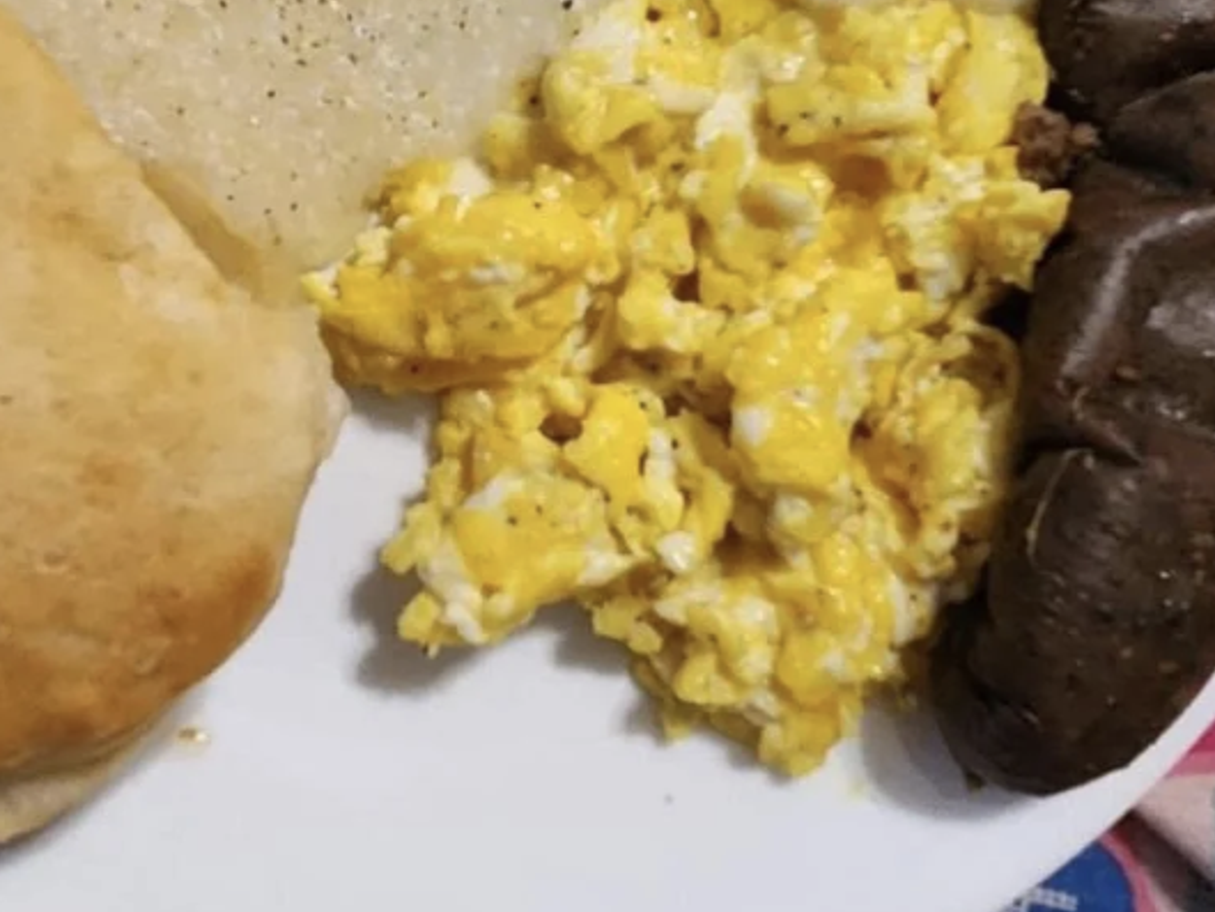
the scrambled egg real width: 9.0 centimetres
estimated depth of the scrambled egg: 36.9 centimetres
